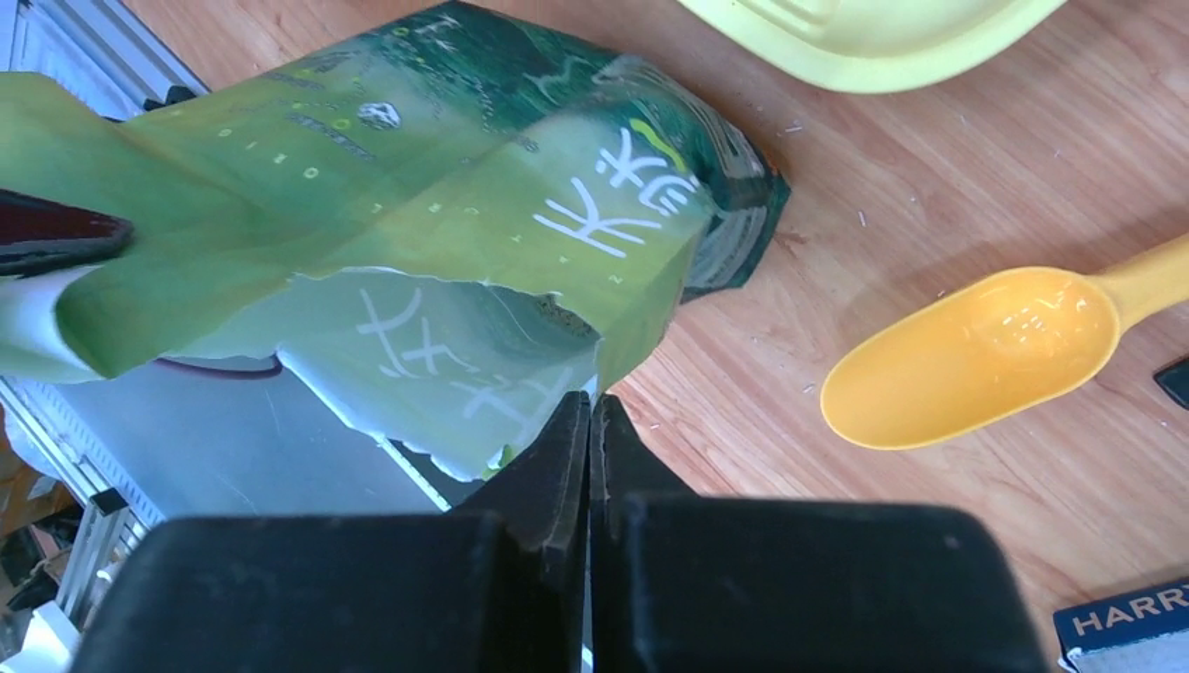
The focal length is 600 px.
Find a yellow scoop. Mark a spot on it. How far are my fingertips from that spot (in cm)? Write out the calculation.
Where the fingertips would meet: at (564, 406), depth ≈ 14.9 cm
Yellow scoop: at (993, 351), depth ≈ 27.4 cm
Forward = object depth - fingertip depth = 27.4 - 14.9 = 12.5 cm
Right of the fingertips ≈ 19.2 cm
Down from the fingertips ≈ -1.0 cm
Total distance = √(forward² + right² + down²) = √(12.5² + 19.2² + (-1.0)²) = 22.9 cm
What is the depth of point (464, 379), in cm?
15.8
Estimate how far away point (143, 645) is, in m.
0.030
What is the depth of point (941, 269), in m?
0.301
